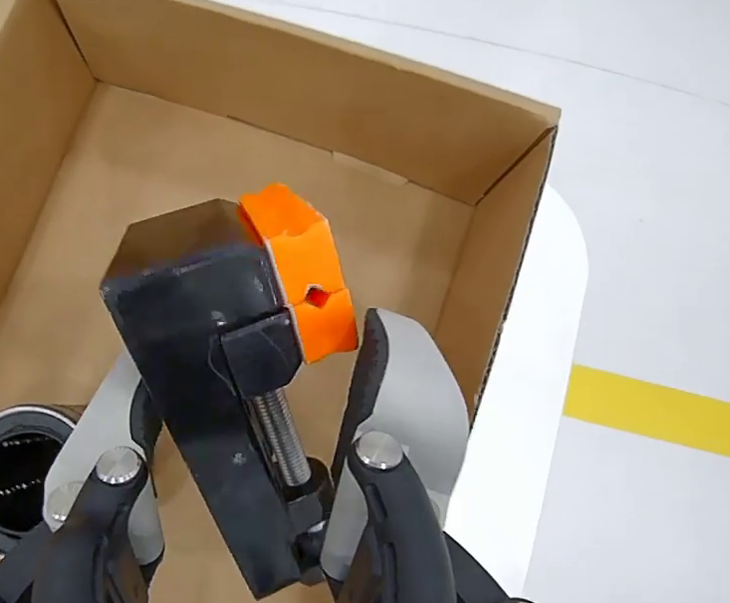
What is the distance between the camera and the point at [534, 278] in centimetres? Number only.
25.7

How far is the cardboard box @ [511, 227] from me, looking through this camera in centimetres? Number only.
19.5

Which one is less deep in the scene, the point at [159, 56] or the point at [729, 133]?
point at [159, 56]

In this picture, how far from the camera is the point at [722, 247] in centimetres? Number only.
97.0

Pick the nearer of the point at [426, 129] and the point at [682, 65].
point at [426, 129]

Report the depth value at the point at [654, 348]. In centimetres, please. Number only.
91.2

